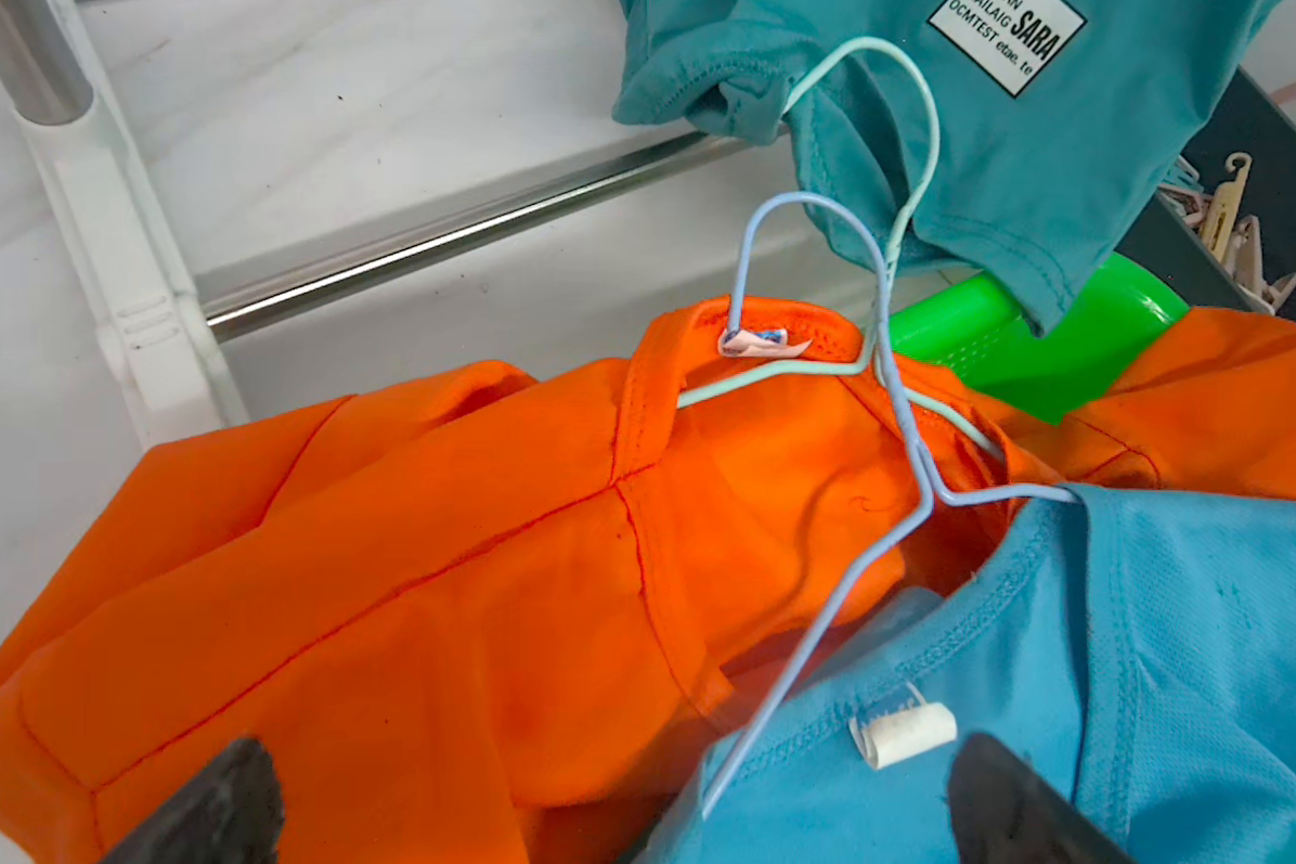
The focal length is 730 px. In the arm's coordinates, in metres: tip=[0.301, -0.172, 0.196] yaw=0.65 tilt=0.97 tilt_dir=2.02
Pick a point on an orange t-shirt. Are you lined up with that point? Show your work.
Orange t-shirt: at (430, 580)
Going straight down, the gripper lands at: (520, 774)
Offset right in the picture: about -0.025 m
Offset up in the picture: about 0.034 m
Picture right, in the arm's axes = (cos(yaw), sin(yaw)) = (cos(0.65), sin(0.65)) = (0.796, 0.605)
Picture up, in the arm's axes = (-sin(yaw), cos(yaw)) = (-0.605, 0.796)
Move = offset right * picture right + offset up * picture up = -0.025 * (0.796, 0.605) + 0.034 * (-0.605, 0.796) = (-0.040, 0.012) m
Goal = tip + move = (0.301, -0.172) + (-0.040, 0.012) = (0.261, -0.160) m
Distance to move = sqrt((-0.040)^2 + 0.012^2) = 0.042 m
Lined up (within 0.02 m)? 0.042 >= 0.02, so no
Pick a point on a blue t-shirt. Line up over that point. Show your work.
Blue t-shirt: at (1162, 635)
Going straight down, the gripper lands at: (520, 774)
Offset right in the picture: about 0.205 m
Offset up in the picture: about 0.036 m
Picture right, in the arm's axes = (cos(yaw), sin(yaw)) = (cos(0.65), sin(0.65)) = (0.796, 0.605)
Picture up, in the arm's axes = (-sin(yaw), cos(yaw)) = (-0.605, 0.796)
Move = offset right * picture right + offset up * picture up = 0.205 * (0.796, 0.605) + 0.036 * (-0.605, 0.796) = (0.141, 0.153) m
Goal = tip + move = (0.301, -0.172) + (0.141, 0.153) = (0.442, -0.019) m
Distance to move = sqrt(0.141^2 + 0.153^2) = 0.208 m
Already lined up (within 0.02 m)? 0.208 >= 0.02, so no
